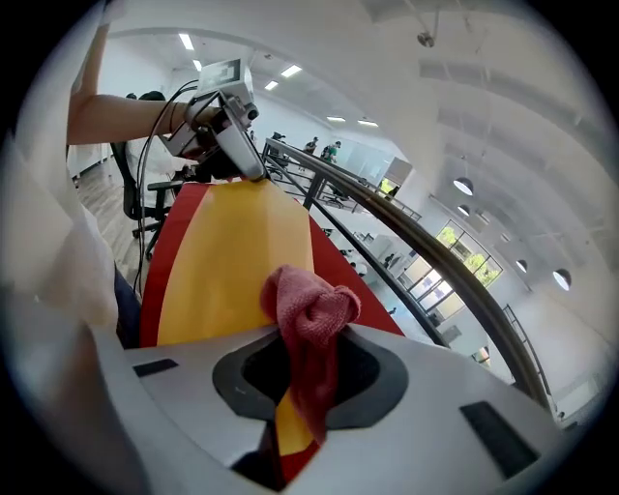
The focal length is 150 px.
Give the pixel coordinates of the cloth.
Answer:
(309, 308)

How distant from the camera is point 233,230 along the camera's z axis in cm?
13.2

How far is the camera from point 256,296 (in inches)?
3.89
